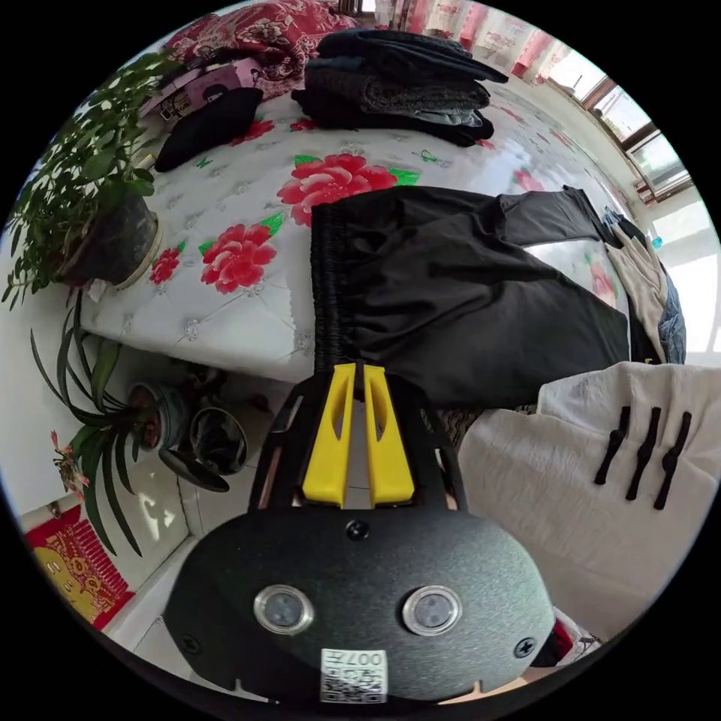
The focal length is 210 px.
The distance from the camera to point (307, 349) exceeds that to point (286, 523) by 10 inches.
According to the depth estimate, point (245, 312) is 11 inches from the camera.
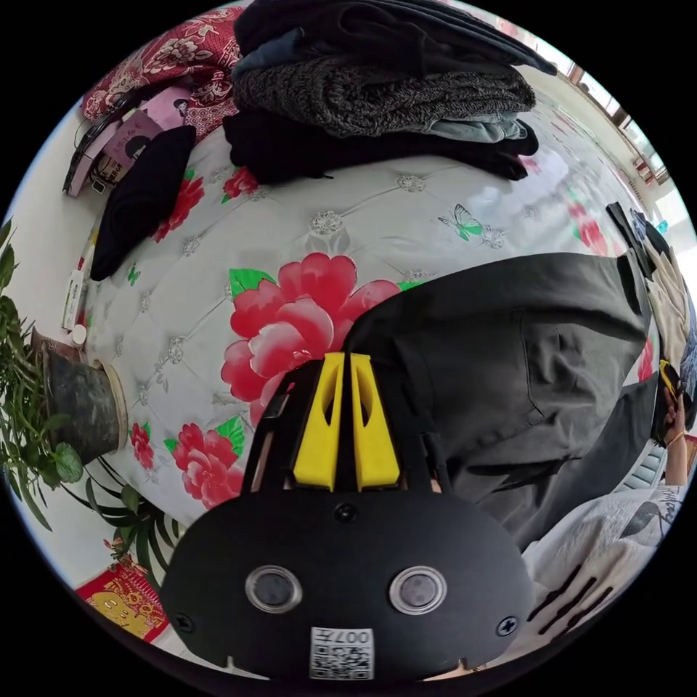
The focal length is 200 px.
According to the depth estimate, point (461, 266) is 8 inches from the camera.
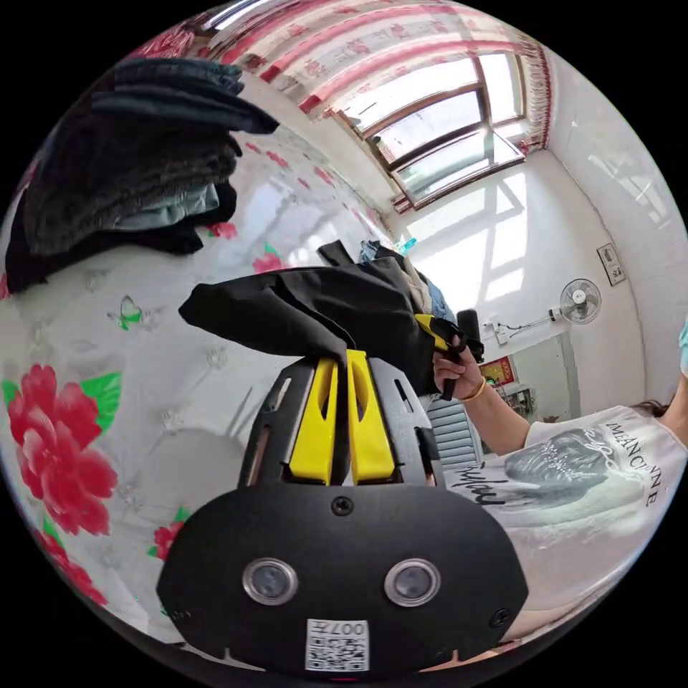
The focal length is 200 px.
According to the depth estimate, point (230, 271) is 15 inches from the camera.
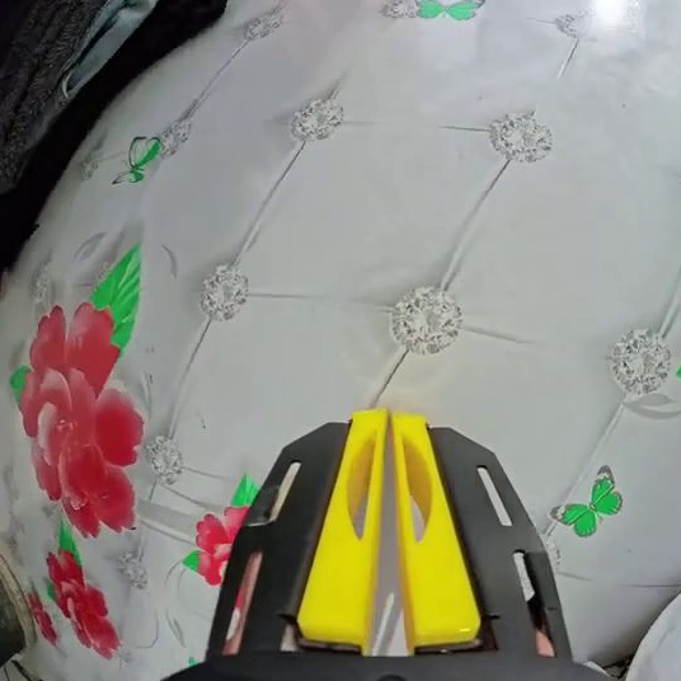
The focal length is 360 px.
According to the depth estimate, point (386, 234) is 8 inches from the camera.
